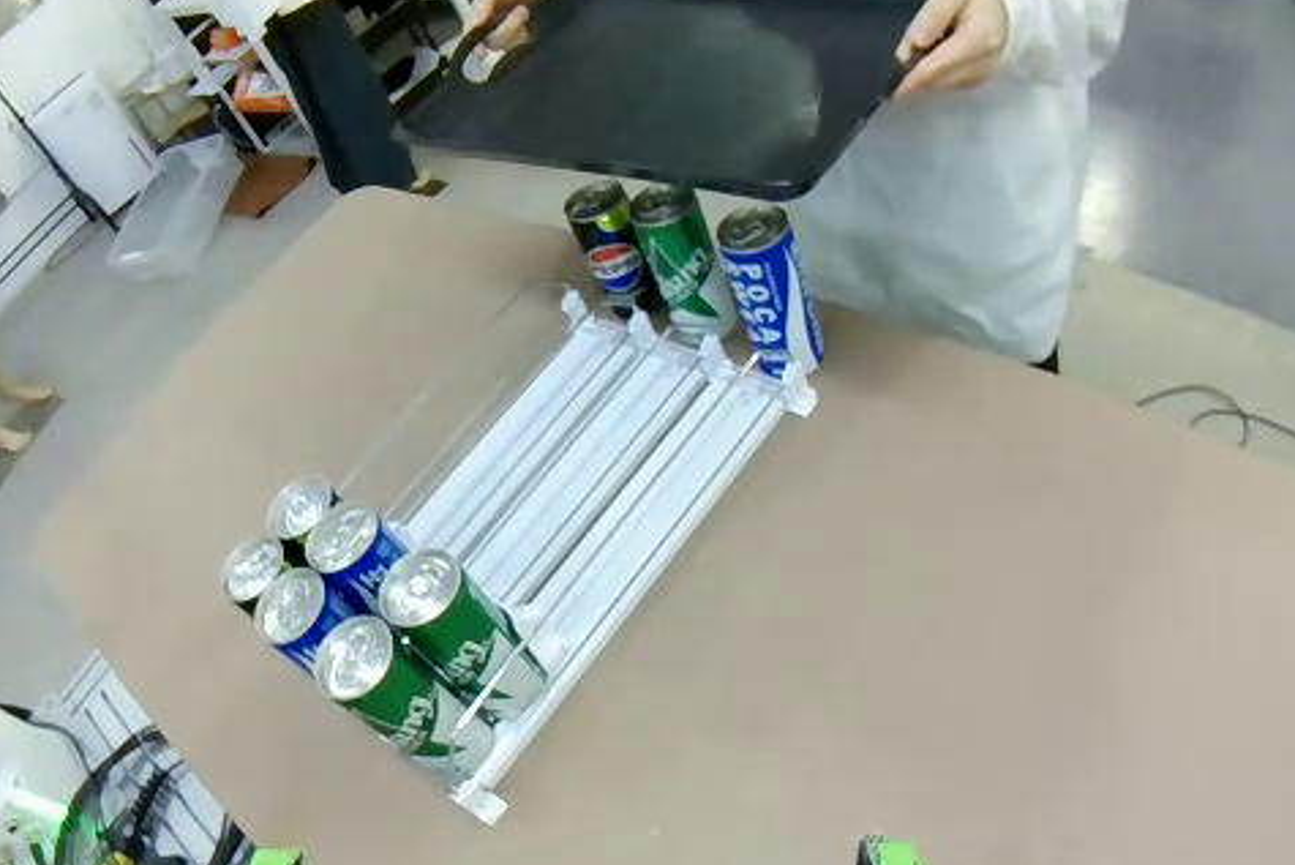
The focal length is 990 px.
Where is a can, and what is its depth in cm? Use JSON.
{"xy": [759, 249], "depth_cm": 63.1}
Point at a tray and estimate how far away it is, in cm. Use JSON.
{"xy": [704, 72], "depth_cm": 66.0}
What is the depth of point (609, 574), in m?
0.685
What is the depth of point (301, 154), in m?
3.203
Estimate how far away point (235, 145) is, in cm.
332.7
